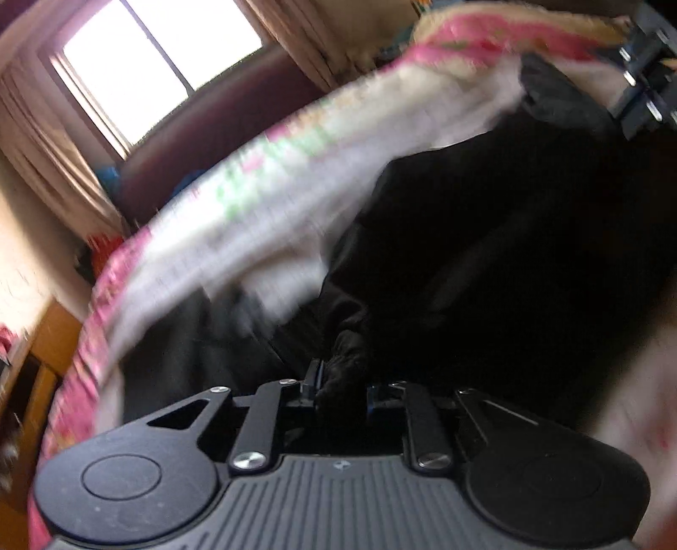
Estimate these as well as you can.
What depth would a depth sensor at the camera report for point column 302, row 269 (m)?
It's 0.36 m away.
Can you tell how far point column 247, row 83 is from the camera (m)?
Its depth is about 1.66 m.
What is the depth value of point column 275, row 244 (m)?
Close to 0.42 m.
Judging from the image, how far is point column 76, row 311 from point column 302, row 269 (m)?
Looks like 2.17 m.
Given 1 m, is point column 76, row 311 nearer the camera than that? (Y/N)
N
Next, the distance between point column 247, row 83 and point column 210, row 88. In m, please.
My estimate is 0.27 m.
